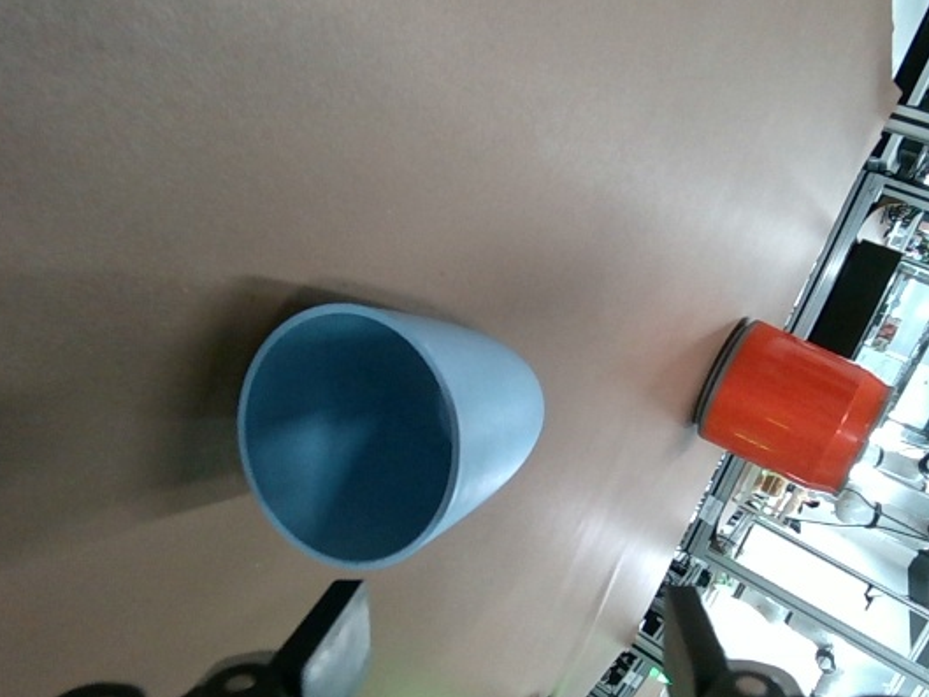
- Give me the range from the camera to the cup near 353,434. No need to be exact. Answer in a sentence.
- It's about 26 centimetres away.
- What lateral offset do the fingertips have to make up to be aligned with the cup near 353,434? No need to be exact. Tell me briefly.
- About 7 centimetres to the left.
